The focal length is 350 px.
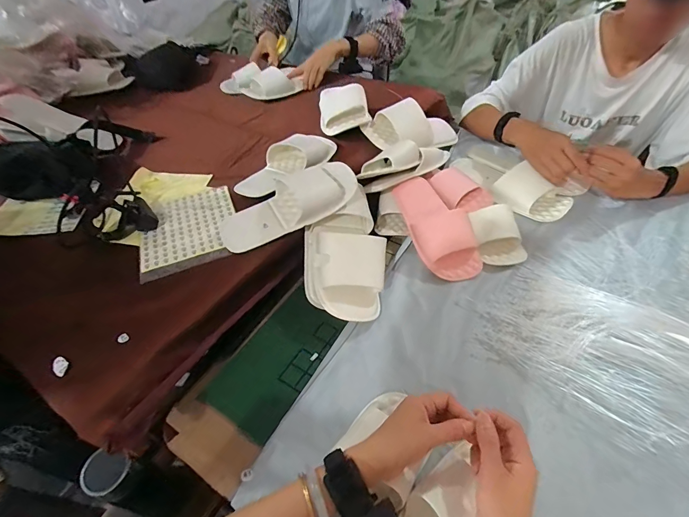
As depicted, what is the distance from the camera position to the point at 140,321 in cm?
47.8

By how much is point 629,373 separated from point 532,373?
4.72 inches

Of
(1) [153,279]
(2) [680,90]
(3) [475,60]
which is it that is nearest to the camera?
(1) [153,279]

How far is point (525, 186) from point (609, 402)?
426 millimetres

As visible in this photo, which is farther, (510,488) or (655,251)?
(655,251)

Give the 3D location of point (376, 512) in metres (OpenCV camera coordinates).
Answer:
(0.032, 0.257, 0.359)

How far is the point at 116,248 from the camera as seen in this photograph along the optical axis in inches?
23.66

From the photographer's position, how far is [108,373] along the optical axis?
1.450ft

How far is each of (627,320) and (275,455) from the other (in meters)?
0.538

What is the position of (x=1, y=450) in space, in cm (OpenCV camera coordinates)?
(-66.1, 37.1, 68.4)

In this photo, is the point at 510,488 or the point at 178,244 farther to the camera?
the point at 178,244

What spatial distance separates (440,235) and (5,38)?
1017mm

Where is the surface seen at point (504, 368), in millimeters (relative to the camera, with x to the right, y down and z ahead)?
(229, 158, 508)

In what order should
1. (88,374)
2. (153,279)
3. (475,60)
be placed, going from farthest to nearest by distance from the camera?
1. (475,60)
2. (153,279)
3. (88,374)

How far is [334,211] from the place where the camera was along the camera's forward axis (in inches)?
22.36

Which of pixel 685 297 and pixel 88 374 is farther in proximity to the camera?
pixel 685 297

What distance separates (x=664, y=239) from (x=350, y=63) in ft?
2.917

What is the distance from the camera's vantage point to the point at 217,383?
52.6cm

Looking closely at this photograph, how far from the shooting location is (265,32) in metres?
1.045

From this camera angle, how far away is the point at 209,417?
1.618 ft

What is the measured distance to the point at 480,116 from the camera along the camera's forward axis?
2.957 feet

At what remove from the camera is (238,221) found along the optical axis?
57.9 cm

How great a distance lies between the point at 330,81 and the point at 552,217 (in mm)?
654
